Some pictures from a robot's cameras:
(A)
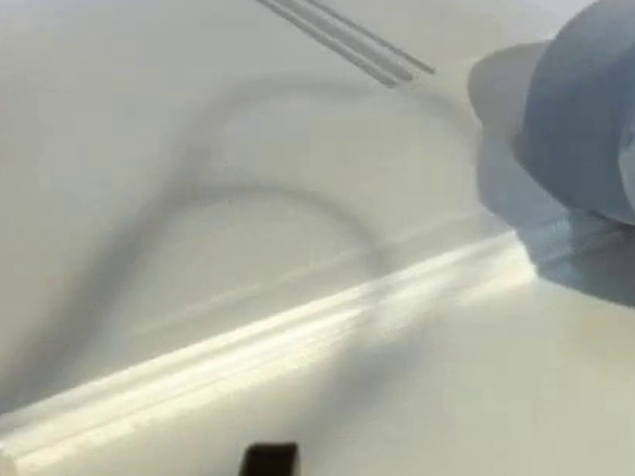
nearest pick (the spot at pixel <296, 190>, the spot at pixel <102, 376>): spot at pixel <102, 376>
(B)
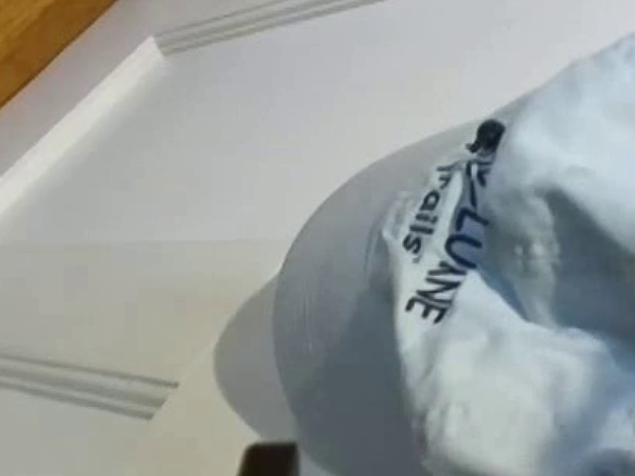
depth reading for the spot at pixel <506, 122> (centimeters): 33.9
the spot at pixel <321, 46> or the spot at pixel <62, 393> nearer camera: spot at pixel <62, 393>
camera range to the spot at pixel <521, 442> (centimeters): 27.0
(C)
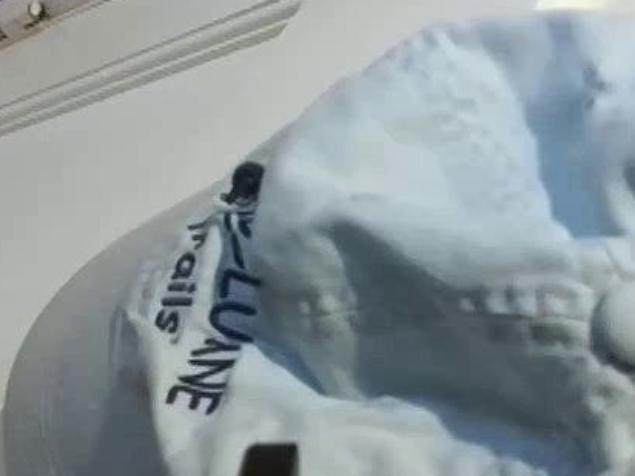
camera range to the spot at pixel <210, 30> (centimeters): 70.7
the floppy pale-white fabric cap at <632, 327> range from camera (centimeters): 19.4
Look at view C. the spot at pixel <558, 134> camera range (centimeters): 23.0
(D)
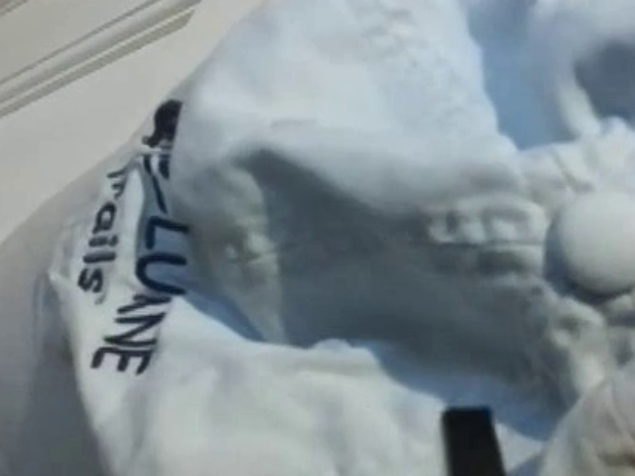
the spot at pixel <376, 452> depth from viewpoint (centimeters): 18.3
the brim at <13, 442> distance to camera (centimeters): 25.4
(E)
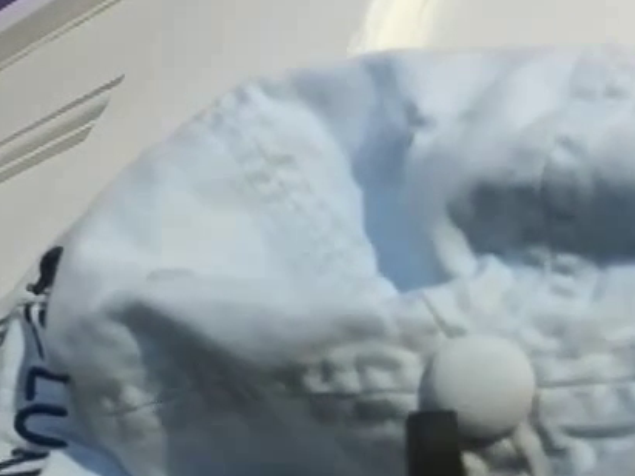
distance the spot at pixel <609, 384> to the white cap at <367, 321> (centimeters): 3.7
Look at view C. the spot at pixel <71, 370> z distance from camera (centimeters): 30.2
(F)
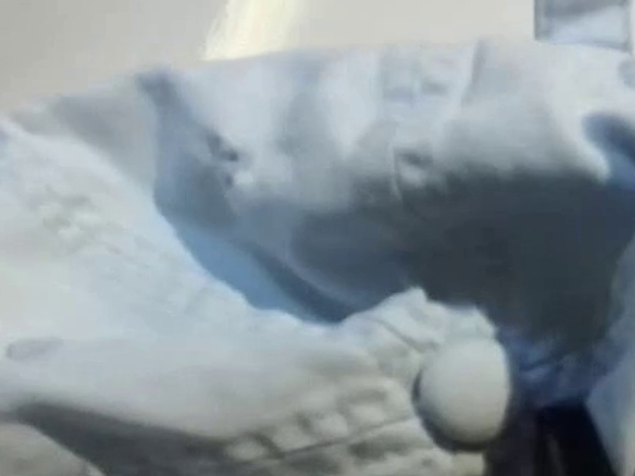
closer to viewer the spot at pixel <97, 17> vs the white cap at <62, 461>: white cap at <62, 461>
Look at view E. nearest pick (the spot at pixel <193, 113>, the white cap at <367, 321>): white cap at <367, 321>
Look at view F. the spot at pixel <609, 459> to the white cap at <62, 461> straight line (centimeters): 8.7
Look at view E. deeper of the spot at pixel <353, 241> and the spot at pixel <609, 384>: spot at pixel <353, 241>
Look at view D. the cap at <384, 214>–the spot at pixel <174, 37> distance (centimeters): 43.4
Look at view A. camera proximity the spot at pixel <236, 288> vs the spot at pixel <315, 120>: spot at pixel <236, 288>
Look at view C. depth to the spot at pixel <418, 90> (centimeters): 25.5
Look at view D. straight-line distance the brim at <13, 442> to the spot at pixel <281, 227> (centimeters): 9.3
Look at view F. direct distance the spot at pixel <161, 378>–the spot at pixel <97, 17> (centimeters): 40.7
